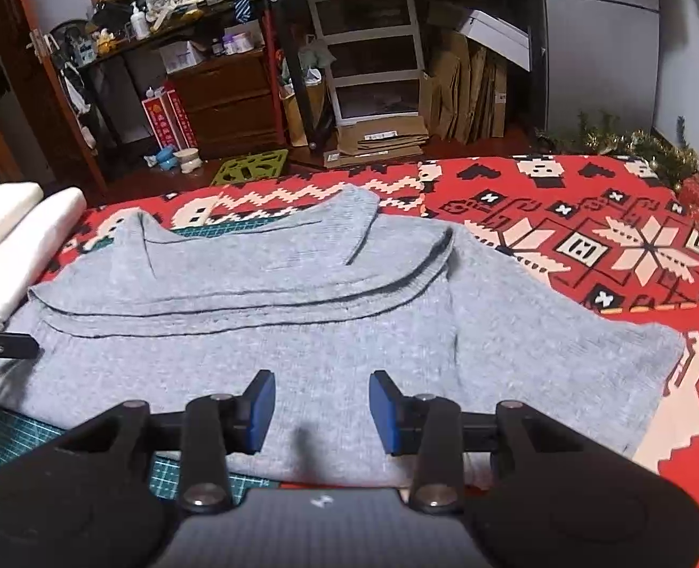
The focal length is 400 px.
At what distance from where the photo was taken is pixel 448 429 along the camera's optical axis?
7.8 centimetres

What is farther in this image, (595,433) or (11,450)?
(11,450)

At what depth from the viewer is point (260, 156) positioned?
160.9 centimetres

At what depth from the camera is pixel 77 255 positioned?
406 mm

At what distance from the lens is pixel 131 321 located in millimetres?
267

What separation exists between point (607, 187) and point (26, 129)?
3.213 metres

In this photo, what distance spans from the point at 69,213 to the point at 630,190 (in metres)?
0.697

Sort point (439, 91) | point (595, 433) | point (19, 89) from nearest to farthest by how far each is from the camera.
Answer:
point (595, 433) → point (439, 91) → point (19, 89)

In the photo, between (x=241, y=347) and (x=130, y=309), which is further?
(x=130, y=309)

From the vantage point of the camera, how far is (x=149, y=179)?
1834 mm

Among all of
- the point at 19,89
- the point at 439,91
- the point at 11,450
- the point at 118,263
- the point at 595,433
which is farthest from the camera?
the point at 19,89

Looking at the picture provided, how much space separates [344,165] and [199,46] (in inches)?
36.75

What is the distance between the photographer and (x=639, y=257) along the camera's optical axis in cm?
24.2

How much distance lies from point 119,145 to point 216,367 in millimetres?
2368

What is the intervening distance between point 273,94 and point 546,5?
1.139 metres

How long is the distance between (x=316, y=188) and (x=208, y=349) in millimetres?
216

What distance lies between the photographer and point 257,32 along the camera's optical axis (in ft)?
4.599

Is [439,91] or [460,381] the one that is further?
[439,91]

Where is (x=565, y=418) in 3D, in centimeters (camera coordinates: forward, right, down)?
(17.5, 11.4, 7.0)

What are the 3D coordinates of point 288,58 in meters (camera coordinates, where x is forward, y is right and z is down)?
(1.345, -0.227, -0.879)

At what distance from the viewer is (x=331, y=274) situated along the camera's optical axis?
0.922ft

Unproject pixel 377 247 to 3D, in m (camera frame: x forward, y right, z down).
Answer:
(0.296, 0.021, -0.028)

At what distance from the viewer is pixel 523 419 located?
81 mm
